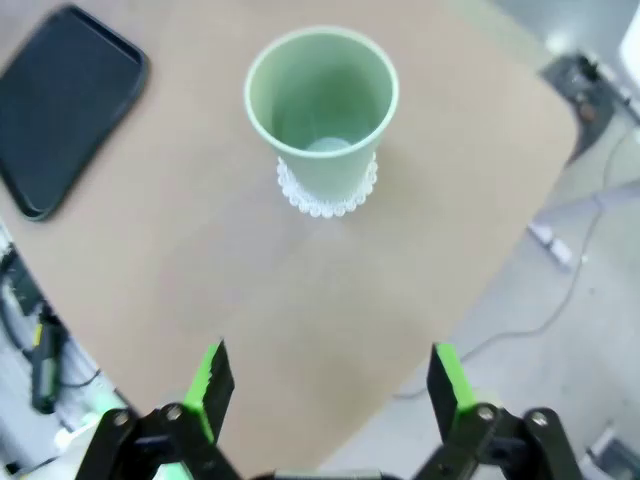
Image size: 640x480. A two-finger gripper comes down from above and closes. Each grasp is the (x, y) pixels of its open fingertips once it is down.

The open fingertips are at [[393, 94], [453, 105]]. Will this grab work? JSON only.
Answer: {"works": false, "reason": "finger_hits_object"}

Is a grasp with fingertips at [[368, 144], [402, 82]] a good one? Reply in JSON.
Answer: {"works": false, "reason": "finger_hits_object"}

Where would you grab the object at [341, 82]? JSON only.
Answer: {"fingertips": [[332, 143], [356, 191]]}

